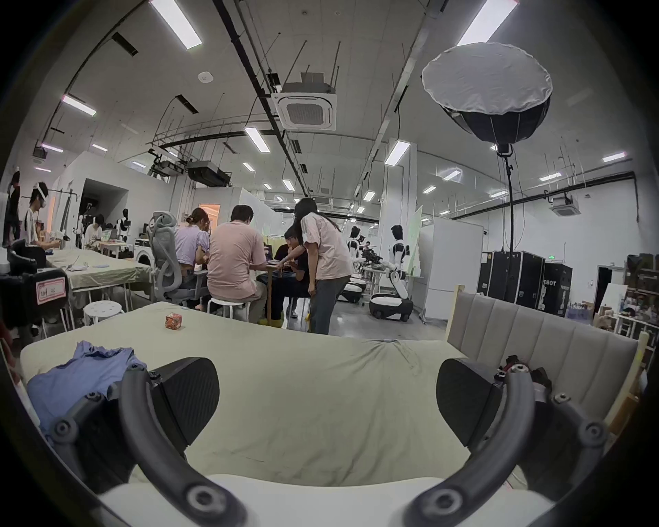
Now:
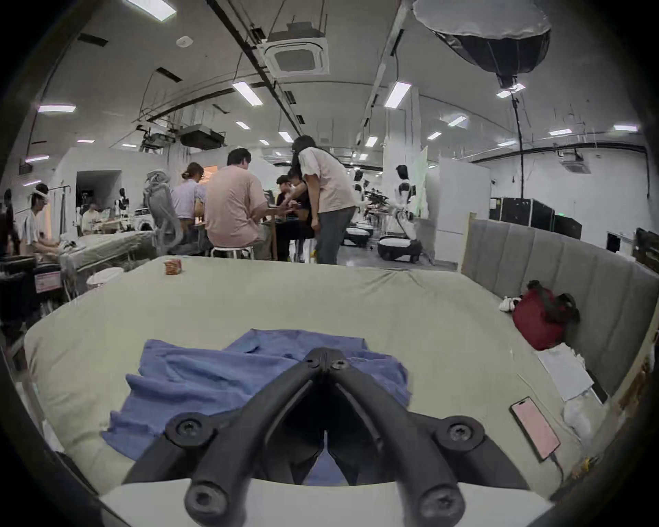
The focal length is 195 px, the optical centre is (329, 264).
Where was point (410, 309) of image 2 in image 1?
[395, 387]
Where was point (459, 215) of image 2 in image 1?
[450, 272]
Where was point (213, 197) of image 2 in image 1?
[216, 251]
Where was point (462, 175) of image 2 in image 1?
[455, 233]
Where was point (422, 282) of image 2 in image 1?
[409, 355]
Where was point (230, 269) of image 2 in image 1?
[229, 331]
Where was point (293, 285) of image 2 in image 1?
[290, 358]
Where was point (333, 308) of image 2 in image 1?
[326, 386]
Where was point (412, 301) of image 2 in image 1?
[398, 378]
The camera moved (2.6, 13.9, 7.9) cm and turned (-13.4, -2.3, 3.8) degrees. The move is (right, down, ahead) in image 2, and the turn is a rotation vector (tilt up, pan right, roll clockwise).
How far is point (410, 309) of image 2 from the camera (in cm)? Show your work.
Same point in image 1: (395, 387)
Lens distortion: too large to triangulate
Depth: about 61.2 cm
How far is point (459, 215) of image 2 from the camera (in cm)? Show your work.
Same point in image 1: (450, 272)
Lens distortion: too large to triangulate
Depth: about 268.5 cm
